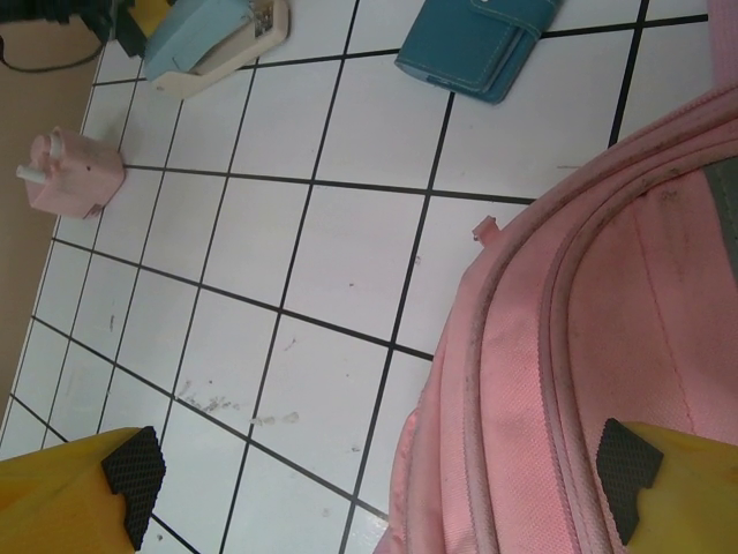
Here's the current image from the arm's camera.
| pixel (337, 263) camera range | 32 cm. |
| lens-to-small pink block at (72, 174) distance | 45 cm. |
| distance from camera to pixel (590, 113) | 24 cm. |
